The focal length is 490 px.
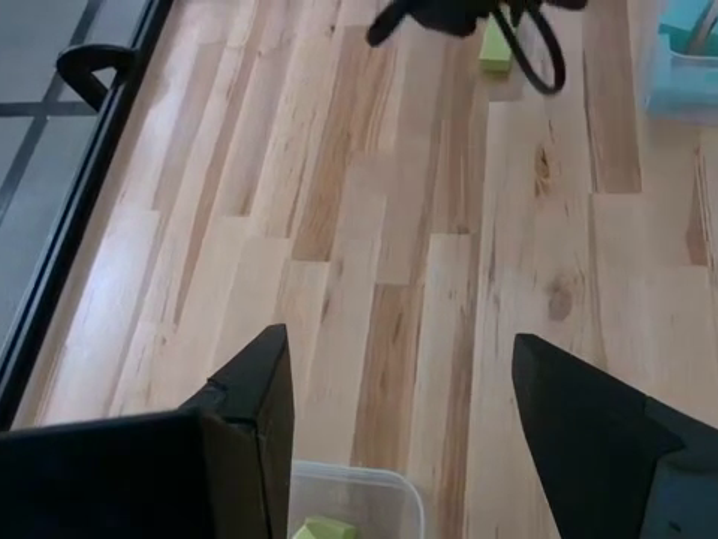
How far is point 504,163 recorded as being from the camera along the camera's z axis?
0.437 meters

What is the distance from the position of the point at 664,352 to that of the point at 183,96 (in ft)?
1.819

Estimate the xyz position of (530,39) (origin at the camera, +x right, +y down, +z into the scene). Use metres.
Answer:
(0.177, -0.236, 0.485)

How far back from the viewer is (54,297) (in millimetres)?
502

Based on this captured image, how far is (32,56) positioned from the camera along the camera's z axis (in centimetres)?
223.1

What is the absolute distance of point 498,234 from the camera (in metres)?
0.412

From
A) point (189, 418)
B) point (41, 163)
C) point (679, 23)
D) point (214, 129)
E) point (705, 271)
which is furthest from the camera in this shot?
point (41, 163)

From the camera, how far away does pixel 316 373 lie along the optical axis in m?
0.406

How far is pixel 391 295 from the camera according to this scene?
416 mm

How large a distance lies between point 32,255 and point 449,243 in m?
1.801

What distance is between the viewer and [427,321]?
0.399 metres

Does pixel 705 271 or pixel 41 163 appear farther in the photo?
pixel 41 163

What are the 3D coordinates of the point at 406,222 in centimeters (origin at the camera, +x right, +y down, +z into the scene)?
(4.4, -4.3, 43.9)

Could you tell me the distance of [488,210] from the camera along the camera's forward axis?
42.3cm

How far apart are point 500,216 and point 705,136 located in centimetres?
19.1

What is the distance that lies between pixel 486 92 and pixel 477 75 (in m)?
0.024

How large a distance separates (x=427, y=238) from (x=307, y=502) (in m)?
0.234

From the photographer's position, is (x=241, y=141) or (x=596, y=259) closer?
(x=596, y=259)

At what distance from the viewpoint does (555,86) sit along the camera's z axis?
17.72 inches

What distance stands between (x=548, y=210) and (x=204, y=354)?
1.074 ft

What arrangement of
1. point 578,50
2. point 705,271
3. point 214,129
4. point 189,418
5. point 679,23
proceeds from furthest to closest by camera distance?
point 214,129
point 578,50
point 679,23
point 705,271
point 189,418

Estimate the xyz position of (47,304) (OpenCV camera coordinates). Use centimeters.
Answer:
(-30.4, 3.5, 49.5)

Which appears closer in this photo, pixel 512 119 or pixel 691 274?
pixel 691 274
